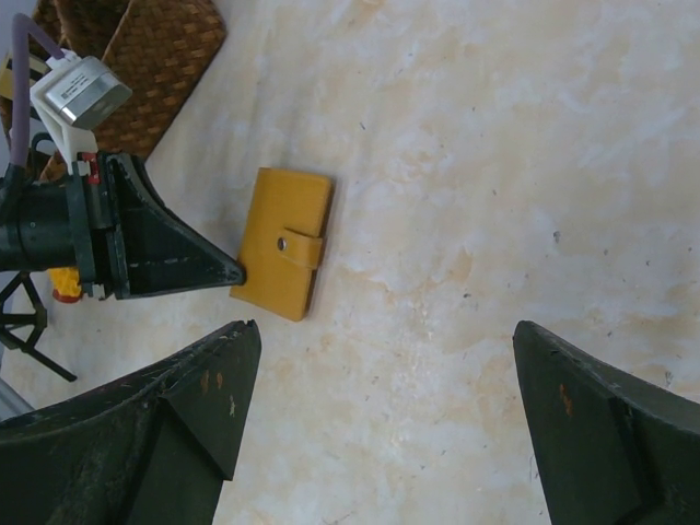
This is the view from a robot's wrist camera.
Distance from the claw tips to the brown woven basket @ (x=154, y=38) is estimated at 15.1 inches.
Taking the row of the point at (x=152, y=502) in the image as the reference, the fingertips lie above it.
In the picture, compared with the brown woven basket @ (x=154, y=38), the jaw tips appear lower.
